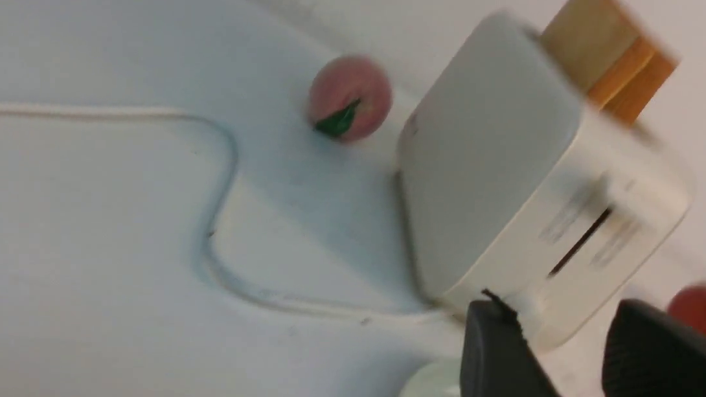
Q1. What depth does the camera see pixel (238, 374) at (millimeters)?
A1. Roughly 286 mm

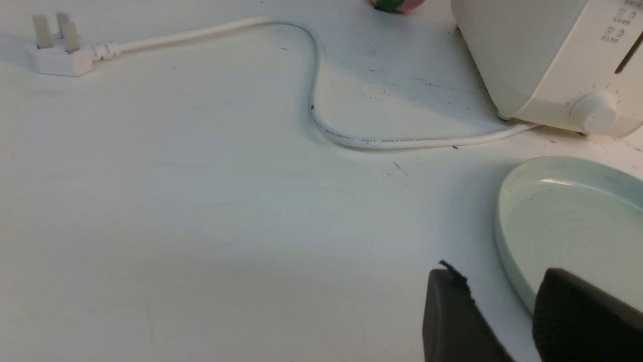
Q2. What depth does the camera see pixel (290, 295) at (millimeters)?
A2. Roughly 220 mm

